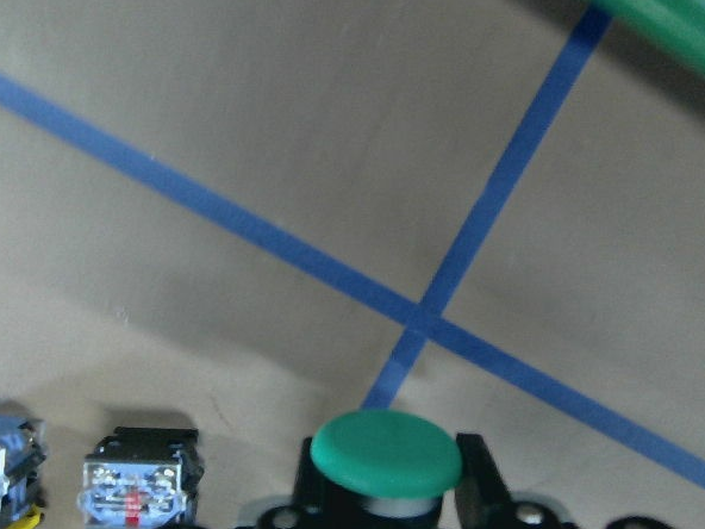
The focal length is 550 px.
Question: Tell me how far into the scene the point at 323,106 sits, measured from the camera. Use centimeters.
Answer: 19.8

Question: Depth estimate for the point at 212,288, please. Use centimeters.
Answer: 20.7

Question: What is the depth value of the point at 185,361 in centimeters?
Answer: 21.0

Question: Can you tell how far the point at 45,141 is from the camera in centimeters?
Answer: 19.8

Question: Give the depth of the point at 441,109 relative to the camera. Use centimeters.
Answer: 19.8

